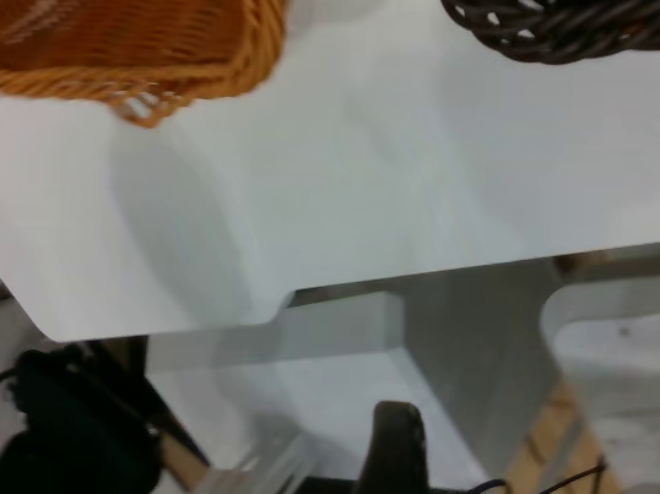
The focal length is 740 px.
[INFO] the surface at (427, 58)-the surface at (134, 238) closer to camera: the surface at (427, 58)
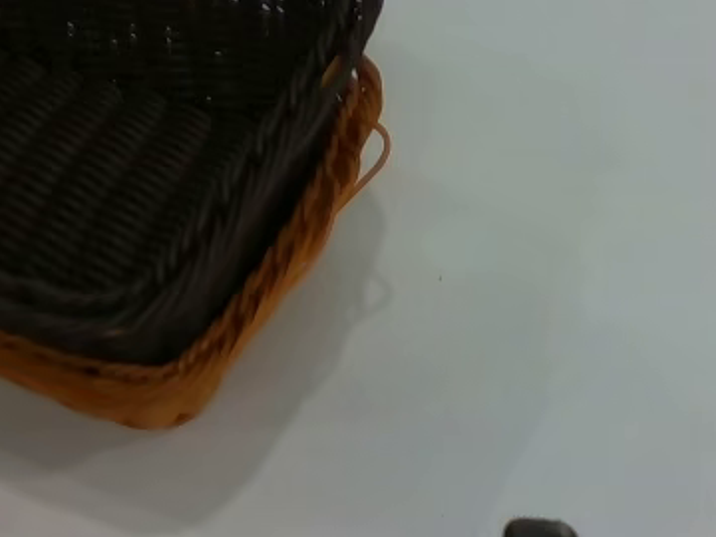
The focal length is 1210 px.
[INFO] the surface at (225, 488)-the surface at (579, 152) closer to camera: the surface at (225, 488)
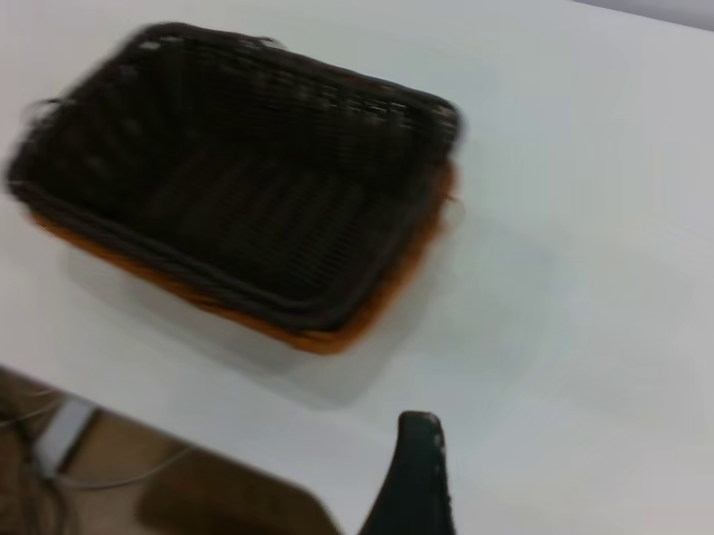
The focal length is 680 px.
[INFO] the surface at (86, 157)-the surface at (144, 245) closer to camera: the surface at (144, 245)
